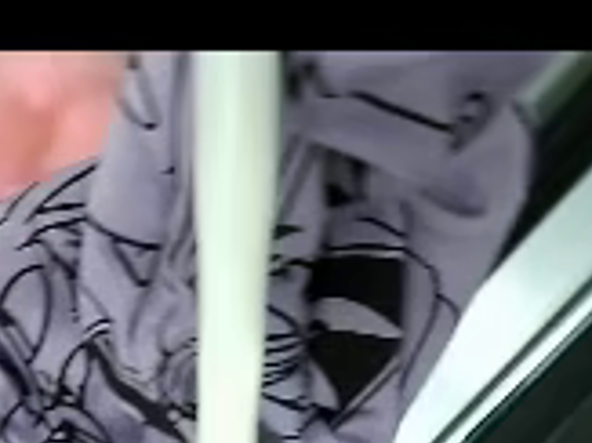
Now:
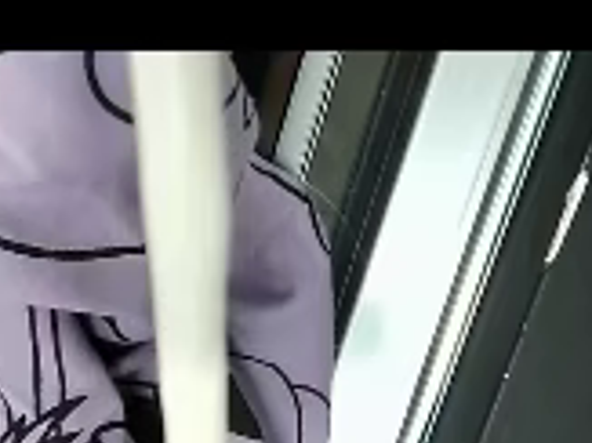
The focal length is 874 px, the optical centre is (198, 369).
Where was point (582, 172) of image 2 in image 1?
out of view
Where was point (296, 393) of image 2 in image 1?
[437, 302]
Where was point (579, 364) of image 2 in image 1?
out of view
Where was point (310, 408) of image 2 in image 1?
[442, 321]
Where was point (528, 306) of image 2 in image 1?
out of view
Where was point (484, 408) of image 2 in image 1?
out of view
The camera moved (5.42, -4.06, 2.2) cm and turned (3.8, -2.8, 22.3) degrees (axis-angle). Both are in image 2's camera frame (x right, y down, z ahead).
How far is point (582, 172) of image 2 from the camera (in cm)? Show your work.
Same point in image 1: out of view, so can't triangulate
Estimated depth ~ 23.9 cm
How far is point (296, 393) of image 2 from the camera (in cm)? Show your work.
Same point in image 1: (437, 302)
Lens distortion: small
Corrected for the turn = (437, 302) rotated by (-3.8, 2.8, -22.3) degrees = (448, 264)
Disparity in x = 448 - 296 = 152 px
Pixels from centre = 448 - 198 = 250 px
Depth = (focal length * move right - pixels from centre * move ahead) / disparity = (874 * 5.42 - 250 * 2.2) / 152 = (4737.08 - 550) / 152 = 4187.08 / 152 = 27.5 cm
